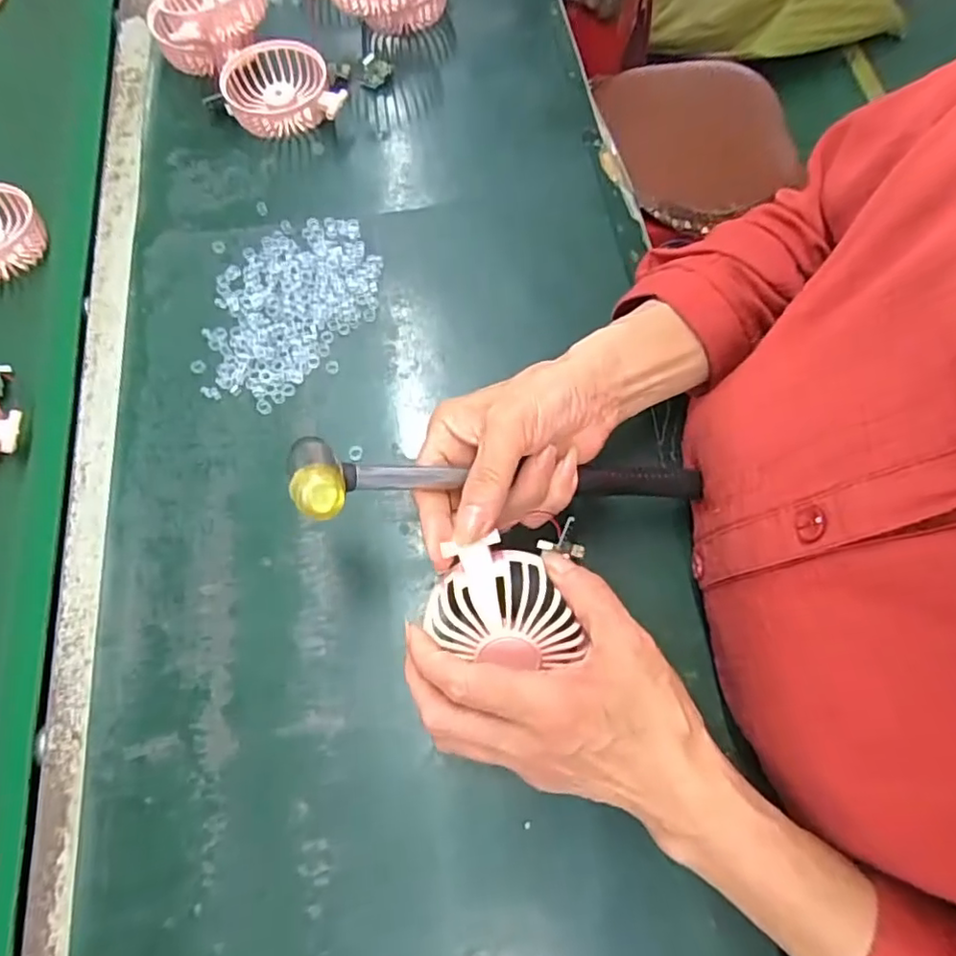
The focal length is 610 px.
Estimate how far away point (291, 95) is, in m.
0.522
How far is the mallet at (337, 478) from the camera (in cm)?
32.7
